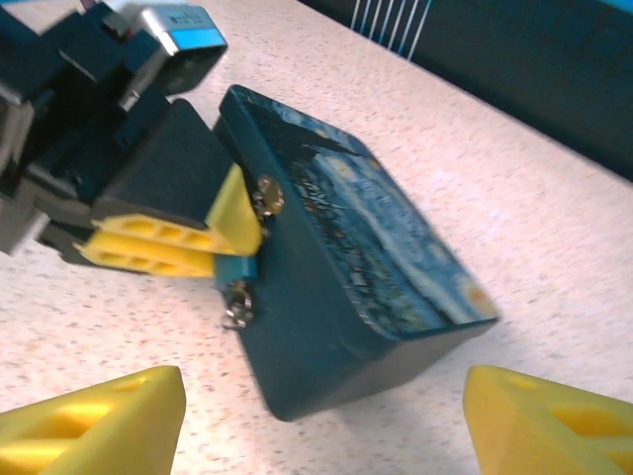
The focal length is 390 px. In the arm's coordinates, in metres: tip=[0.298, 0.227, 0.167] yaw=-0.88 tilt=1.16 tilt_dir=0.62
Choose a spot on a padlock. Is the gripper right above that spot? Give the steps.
Padlock: pixel (235, 270)
Where the gripper would land: below the image
Gap right in the image ≈ -0.031 m
Gap up in the image ≈ 0.071 m
Image right, in the arm's axes = (cos(yaw), sin(yaw)) = (cos(-0.88), sin(-0.88)) = (0.637, -0.771)
Image up, in the arm's axes = (-sin(yaw), cos(yaw)) = (0.771, 0.637)
Move = gap right * image right + gap up * image up = -0.031 * (0.637, -0.771) + 0.071 * (0.771, 0.637) = (0.035, 0.069) m
New position = tip + move = (0.298, 0.227) + (0.035, 0.069) = (0.333, 0.296) m
Distance to move = sqrt(0.035^2 + 0.069^2) = 0.077 m
Lined up (within 0.02 m)? 0.077 >= 0.02, so no
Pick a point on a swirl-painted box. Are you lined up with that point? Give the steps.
Swirl-painted box: pixel (341, 267)
Where the gripper would land: below the image
Gap right in the image ≈ 0.013 m
Gap up in the image ≈ 0.060 m
Image right, in the arm's axes = (cos(yaw), sin(yaw)) = (cos(-0.88), sin(-0.88)) = (0.637, -0.771)
Image up, in the arm's axes = (-sin(yaw), cos(yaw)) = (0.771, 0.637)
Move = gap right * image right + gap up * image up = 0.013 * (0.637, -0.771) + 0.060 * (0.771, 0.637) = (0.055, 0.028) m
New position = tip + move = (0.298, 0.227) + (0.055, 0.028) = (0.353, 0.255) m
Distance to move = sqrt(0.055^2 + 0.028^2) = 0.062 m
Lined up (within 0.02 m)? 0.062 >= 0.02, so no
